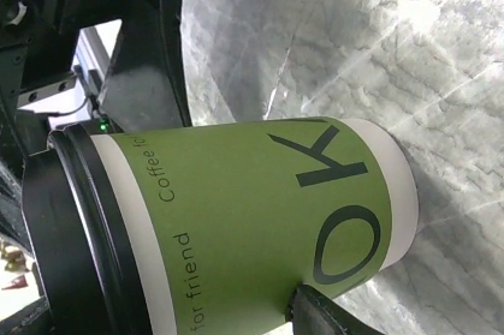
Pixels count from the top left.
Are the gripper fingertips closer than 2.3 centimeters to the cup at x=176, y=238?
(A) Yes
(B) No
B

